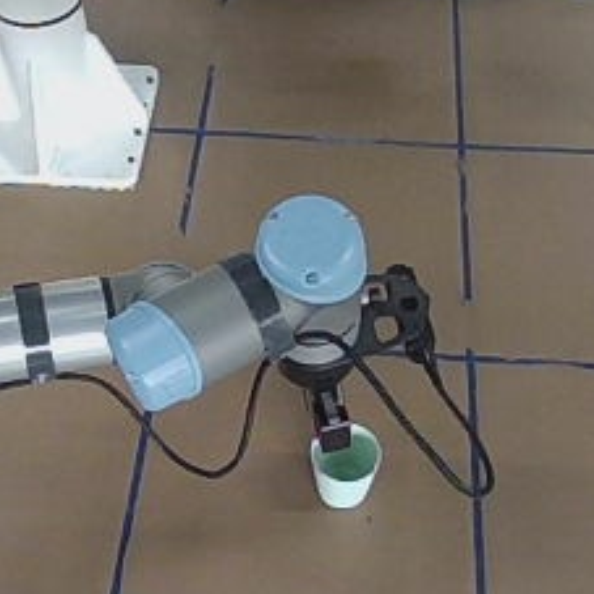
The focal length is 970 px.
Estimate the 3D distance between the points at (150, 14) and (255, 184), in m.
0.446
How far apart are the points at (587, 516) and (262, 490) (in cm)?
37.5
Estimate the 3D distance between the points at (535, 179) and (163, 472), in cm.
71.6
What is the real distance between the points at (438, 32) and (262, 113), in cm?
36.0
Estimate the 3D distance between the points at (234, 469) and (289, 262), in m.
0.522
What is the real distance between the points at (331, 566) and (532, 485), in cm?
26.0
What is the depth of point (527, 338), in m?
1.259
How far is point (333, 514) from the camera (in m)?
1.113
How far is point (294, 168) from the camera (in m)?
1.439
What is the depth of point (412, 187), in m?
1.415
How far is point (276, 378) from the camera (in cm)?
122.1
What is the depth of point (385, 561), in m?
1.078
